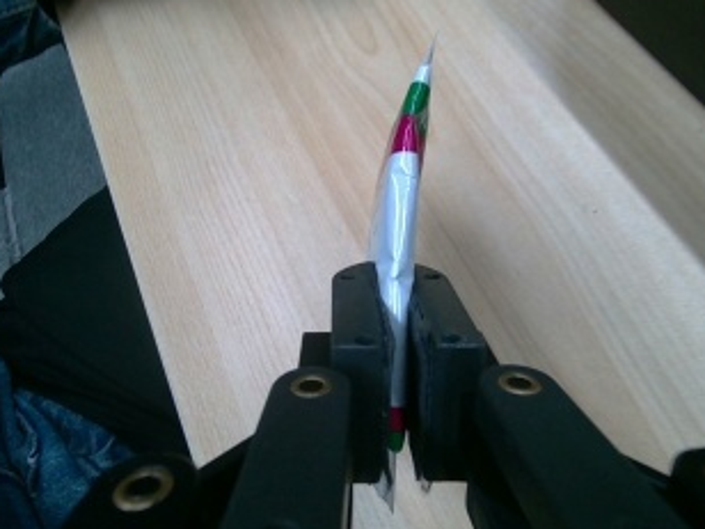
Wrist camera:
### Report the depth value at the sachet. No need to be exact. If something is missing from the image, reply 'not visible'.
Roughly 0.10 m

### I want to know how far the point at (257, 383) is from the camera. No need to be exact.
Roughly 0.17 m

